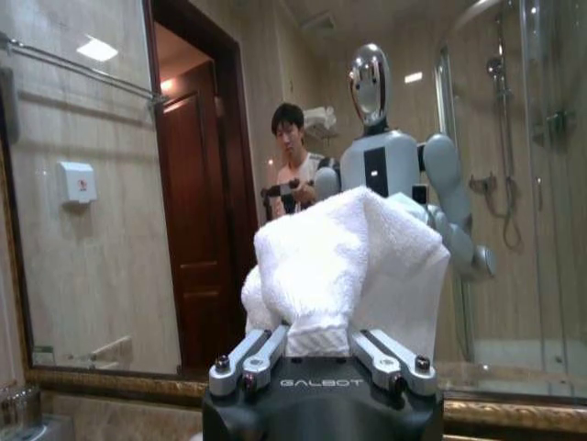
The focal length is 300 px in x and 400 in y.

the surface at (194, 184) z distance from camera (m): 2.08
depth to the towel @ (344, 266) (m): 0.17
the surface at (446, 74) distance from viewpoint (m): 2.38
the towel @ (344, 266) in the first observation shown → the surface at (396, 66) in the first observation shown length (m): 2.86
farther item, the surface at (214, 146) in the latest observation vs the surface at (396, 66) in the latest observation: surface at (396, 66) in the latest observation
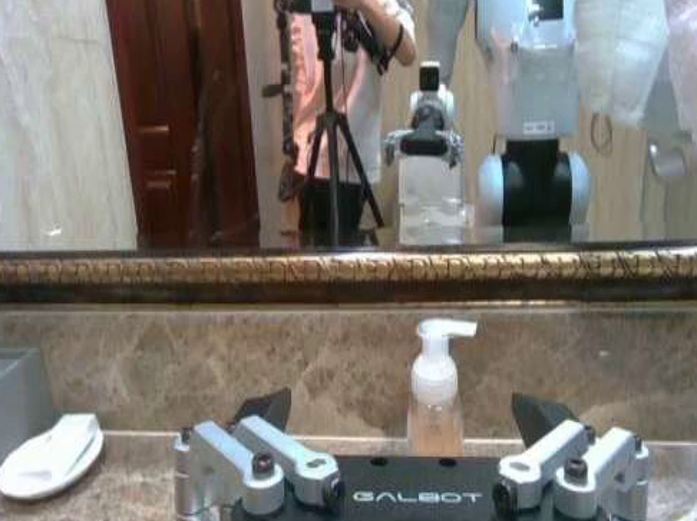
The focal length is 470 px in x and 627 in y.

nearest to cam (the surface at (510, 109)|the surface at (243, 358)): surface at (243, 358)
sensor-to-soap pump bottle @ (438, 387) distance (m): 0.39
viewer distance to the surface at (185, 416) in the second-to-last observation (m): 0.55
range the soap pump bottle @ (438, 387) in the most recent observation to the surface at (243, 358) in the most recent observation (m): 0.24
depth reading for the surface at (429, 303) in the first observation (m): 0.21
